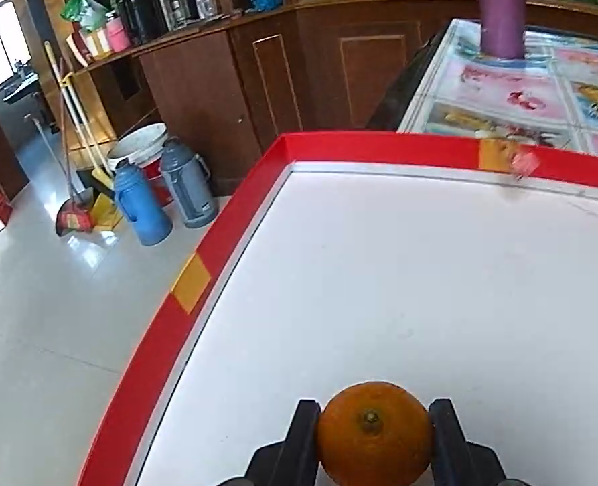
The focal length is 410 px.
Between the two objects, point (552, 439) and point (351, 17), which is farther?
point (351, 17)

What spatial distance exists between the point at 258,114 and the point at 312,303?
4.566 feet

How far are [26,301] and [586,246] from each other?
2.052 m

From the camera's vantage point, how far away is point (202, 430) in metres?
0.150

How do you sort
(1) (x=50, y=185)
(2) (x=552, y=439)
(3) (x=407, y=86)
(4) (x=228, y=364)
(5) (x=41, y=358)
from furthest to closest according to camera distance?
(1) (x=50, y=185), (5) (x=41, y=358), (3) (x=407, y=86), (4) (x=228, y=364), (2) (x=552, y=439)

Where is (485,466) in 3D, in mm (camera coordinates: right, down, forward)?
(40, 49, 74)

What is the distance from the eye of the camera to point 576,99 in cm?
33.9

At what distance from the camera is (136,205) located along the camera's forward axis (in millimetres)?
1505

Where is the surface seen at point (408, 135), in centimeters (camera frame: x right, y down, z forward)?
(6.3, -6.6, 23.5)

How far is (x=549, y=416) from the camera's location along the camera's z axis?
4.66 inches

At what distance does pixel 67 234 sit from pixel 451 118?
6.970 feet

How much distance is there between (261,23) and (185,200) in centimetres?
71.4

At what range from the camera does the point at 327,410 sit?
10.3 centimetres

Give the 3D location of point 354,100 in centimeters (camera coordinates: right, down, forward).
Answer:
(18.6, -52.8, 144.8)

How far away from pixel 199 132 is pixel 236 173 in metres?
0.230

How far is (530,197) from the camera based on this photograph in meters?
0.214

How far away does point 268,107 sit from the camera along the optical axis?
1.470 m

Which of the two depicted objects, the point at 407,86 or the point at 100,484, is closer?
the point at 100,484

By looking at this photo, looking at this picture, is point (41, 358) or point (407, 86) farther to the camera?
point (41, 358)

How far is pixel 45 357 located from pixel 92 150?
3.369 feet

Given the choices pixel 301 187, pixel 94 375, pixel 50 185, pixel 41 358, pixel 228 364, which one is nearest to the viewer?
pixel 228 364

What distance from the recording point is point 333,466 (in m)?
0.093

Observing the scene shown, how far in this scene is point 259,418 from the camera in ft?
0.487
